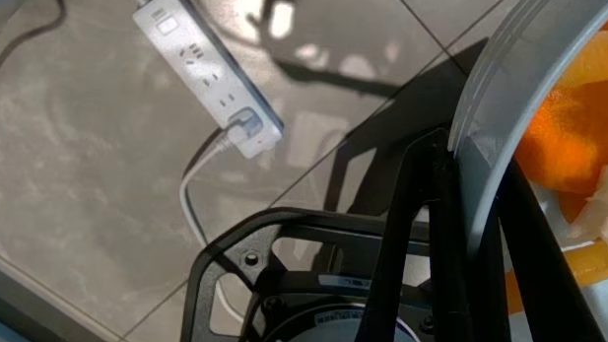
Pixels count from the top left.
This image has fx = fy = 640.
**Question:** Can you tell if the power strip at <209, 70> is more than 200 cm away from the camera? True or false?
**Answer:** False.

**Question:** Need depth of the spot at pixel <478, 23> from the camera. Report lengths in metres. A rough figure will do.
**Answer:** Approx. 0.77 m.

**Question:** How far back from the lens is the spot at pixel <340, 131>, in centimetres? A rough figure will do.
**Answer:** Approx. 83 cm.

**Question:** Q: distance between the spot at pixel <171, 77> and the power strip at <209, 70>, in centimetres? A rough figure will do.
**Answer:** Approx. 6 cm.

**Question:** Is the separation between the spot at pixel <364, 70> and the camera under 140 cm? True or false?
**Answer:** True.

